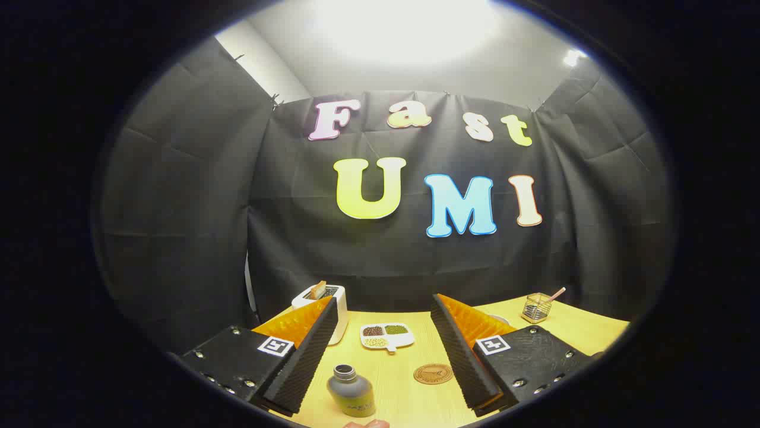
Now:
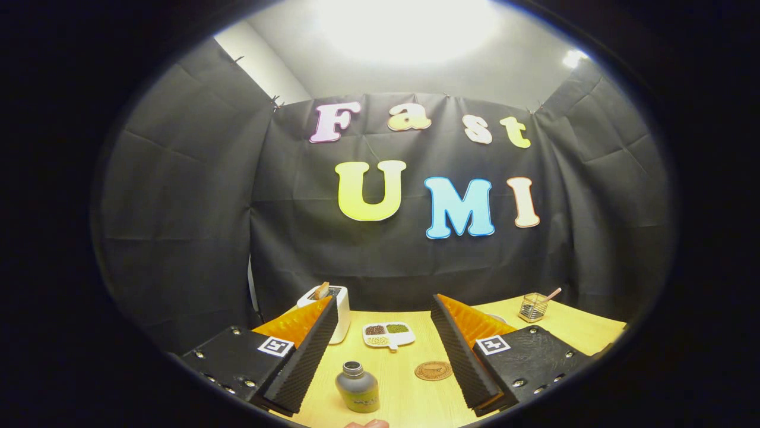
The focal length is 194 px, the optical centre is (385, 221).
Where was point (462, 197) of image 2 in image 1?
[463, 195]
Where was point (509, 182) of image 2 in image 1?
[511, 180]
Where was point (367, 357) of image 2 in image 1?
[364, 359]
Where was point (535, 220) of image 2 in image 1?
[538, 218]
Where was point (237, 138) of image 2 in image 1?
[236, 136]
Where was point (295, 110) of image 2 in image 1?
[294, 108]
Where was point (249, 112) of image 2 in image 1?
[248, 110]
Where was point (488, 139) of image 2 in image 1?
[489, 137]
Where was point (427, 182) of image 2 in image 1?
[428, 179]
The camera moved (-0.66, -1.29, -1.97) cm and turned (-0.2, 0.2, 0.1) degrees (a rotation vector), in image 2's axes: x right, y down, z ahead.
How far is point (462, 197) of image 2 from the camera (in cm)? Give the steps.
Same point in image 1: (463, 195)
Lens distortion: small
Without the rotation = (463, 195) rotated by (0.2, -0.2, -0.1) degrees = (462, 194)
Disparity in y = 194 - 197 = -3 px, too small to triangulate
Estimated depth ~ 84.0 cm
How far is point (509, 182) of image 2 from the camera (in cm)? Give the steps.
Same point in image 1: (511, 180)
Lens distortion: too large to triangulate
Estimated depth ~ 85.5 cm
